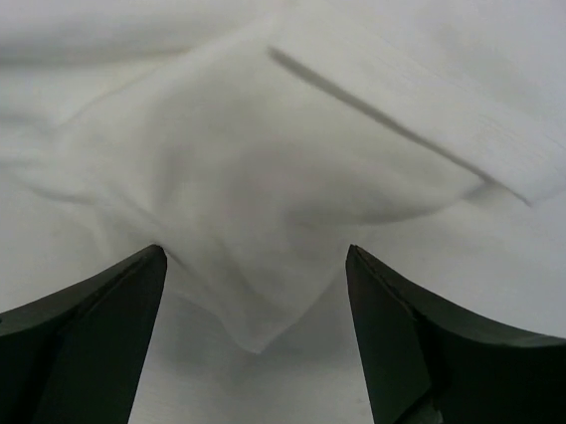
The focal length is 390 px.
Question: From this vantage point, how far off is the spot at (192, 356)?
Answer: About 7.6 inches.

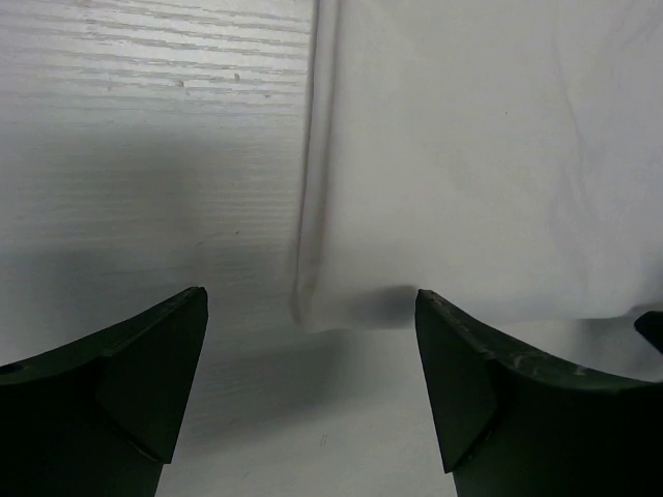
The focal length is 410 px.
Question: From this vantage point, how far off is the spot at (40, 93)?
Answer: About 4.7 inches.

